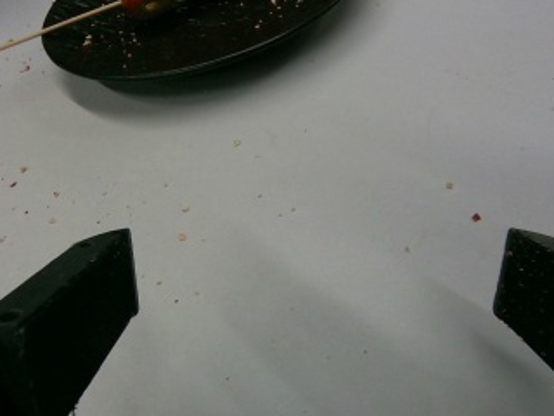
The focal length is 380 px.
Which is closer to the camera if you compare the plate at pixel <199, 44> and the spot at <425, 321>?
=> spot at <425, 321>
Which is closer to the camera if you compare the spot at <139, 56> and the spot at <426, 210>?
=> spot at <426, 210>
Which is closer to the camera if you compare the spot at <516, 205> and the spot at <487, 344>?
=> spot at <487, 344>
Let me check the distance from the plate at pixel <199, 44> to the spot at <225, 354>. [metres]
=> 0.163
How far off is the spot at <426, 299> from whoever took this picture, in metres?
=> 0.116
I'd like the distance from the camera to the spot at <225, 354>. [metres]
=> 0.118
